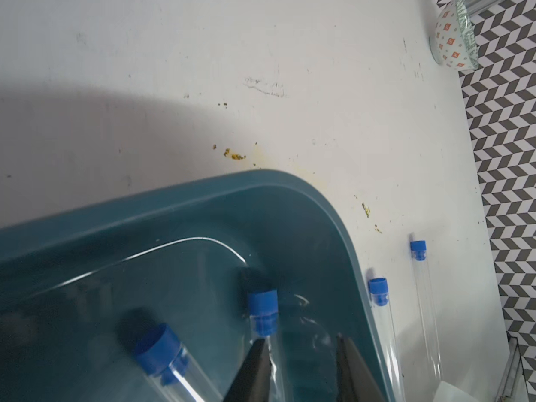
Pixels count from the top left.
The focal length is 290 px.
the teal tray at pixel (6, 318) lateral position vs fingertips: 3.6 in left
